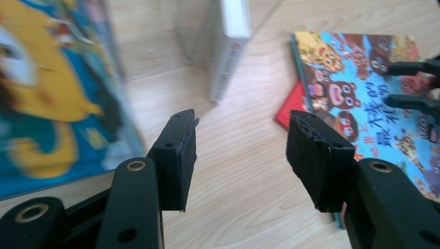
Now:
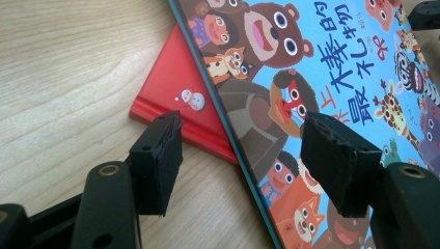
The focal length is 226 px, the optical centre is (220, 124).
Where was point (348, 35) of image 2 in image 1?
[384, 101]
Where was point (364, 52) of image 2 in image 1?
[393, 111]
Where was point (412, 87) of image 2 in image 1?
[427, 138]
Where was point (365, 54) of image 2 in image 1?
[394, 112]
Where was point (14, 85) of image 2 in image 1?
[243, 102]
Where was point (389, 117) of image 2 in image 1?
[404, 149]
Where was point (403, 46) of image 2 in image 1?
[424, 113]
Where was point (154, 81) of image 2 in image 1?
[285, 108]
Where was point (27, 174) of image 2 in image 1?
[243, 131]
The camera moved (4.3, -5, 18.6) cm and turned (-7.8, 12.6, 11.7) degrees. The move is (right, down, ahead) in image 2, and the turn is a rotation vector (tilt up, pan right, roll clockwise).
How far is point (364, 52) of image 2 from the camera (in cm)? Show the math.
In image 1: (393, 111)
Lens distortion: small
Corrected for the turn = (393, 111) rotated by (7.8, -12.6, -11.7) degrees = (320, 57)
Parallax in x = 320 - 364 = -44 px
Pixels from centre = 320 - 220 = 100 px
Depth = (focal length * move right - pixels from centre * move ahead) / parallax = (226 * 4.3 - 100 * 18.6) / (-44) = (971.8 - 1860) / (-44) = -888.2 / (-44) = 20.2 cm
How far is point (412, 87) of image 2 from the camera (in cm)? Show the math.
In image 1: (427, 138)
Lens distortion: small
Corrected for the turn = (427, 138) rotated by (7.8, -12.6, -11.7) degrees = (348, 76)
Parallax in x = 348 - 412 = -64 px
Pixels from centre = 348 - 220 = 128 px
Depth = (focal length * move right - pixels from centre * move ahead) / parallax = (226 * 4.3 - 128 * 18.6) / (-64) = (971.8 - 2380.8) / (-64) = -1409 / (-64) = 22.0 cm
